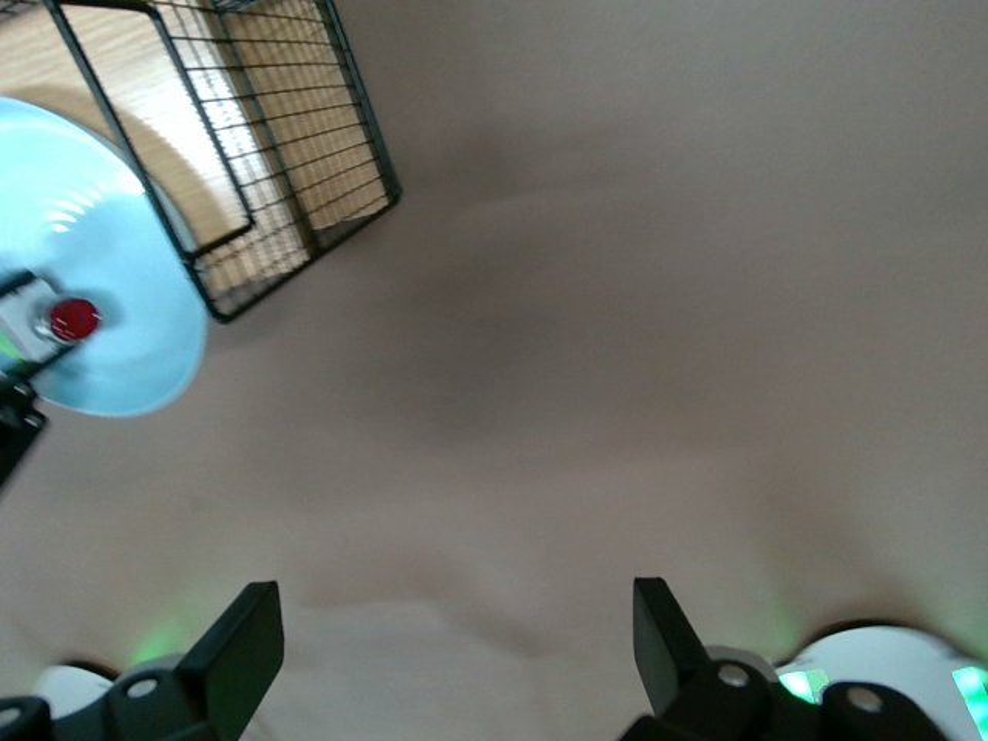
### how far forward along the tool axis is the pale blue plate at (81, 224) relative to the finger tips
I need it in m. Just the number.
0.215

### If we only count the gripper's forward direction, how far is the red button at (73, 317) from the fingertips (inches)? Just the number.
9.9

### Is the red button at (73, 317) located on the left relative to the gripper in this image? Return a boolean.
true

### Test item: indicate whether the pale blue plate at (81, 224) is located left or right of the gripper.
left

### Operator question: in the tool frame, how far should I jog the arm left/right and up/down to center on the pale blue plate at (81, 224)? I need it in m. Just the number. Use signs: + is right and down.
[-0.241, -0.127]

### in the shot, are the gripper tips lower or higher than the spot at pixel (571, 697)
higher

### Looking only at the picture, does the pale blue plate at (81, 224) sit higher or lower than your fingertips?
higher

